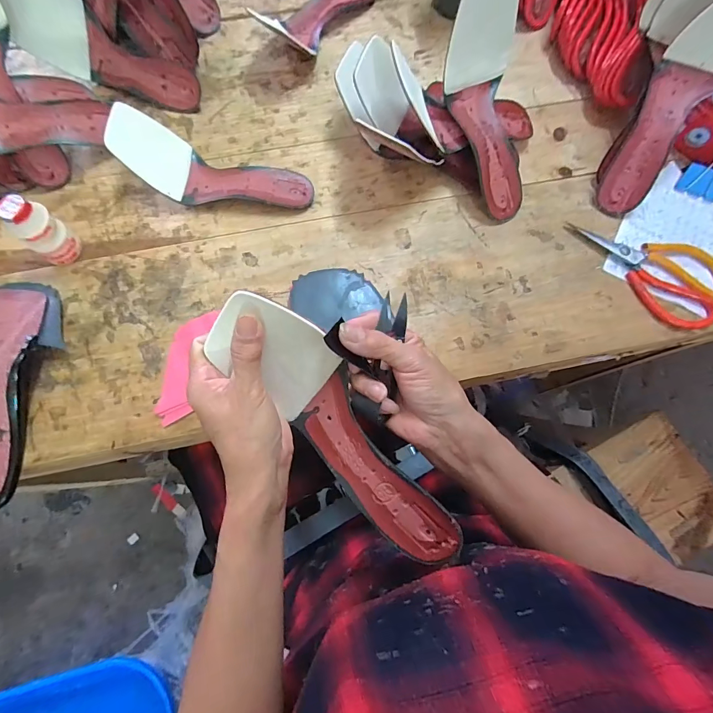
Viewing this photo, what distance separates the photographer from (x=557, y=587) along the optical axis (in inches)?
9.33

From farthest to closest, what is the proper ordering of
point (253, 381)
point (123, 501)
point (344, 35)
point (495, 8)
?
point (123, 501) > point (344, 35) > point (495, 8) > point (253, 381)

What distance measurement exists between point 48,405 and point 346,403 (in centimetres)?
34.7

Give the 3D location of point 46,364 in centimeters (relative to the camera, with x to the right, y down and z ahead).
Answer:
(-35.9, 0.9, 42.0)

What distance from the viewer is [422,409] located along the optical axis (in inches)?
11.45

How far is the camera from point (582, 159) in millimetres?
543

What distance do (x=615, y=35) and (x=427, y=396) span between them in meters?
0.625

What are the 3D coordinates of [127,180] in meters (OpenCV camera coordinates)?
(-0.306, -0.234, 0.490)

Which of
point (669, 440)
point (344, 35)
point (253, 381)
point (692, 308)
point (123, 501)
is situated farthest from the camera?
point (123, 501)

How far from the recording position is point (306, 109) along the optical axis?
1.777 ft

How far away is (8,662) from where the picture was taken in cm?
87.1

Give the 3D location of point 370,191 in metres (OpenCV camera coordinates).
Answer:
(0.016, -0.218, 0.507)

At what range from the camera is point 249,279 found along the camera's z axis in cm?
46.0

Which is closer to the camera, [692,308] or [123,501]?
[692,308]

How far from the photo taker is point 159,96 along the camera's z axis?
0.514 metres

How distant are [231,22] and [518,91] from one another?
443 mm

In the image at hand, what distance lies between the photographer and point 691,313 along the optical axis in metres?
0.486

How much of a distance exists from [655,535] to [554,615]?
511 millimetres

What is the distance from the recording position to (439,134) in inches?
18.86

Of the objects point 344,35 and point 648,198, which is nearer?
point 648,198

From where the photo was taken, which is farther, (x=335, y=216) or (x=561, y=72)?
(x=561, y=72)

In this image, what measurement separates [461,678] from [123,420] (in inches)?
15.12

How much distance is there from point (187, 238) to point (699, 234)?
661 millimetres
